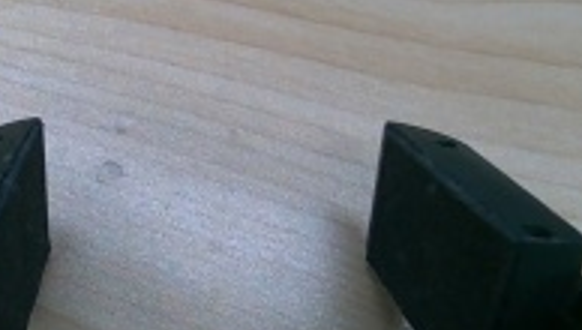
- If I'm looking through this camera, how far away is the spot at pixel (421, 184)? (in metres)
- about 0.084 m
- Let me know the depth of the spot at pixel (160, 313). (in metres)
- about 0.102 m
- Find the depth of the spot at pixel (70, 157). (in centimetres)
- about 11.2 cm
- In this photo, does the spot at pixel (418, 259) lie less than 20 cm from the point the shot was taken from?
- yes
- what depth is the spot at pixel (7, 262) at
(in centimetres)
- about 7.0 cm
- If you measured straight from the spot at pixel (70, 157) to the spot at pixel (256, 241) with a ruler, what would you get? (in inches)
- about 1.4 in
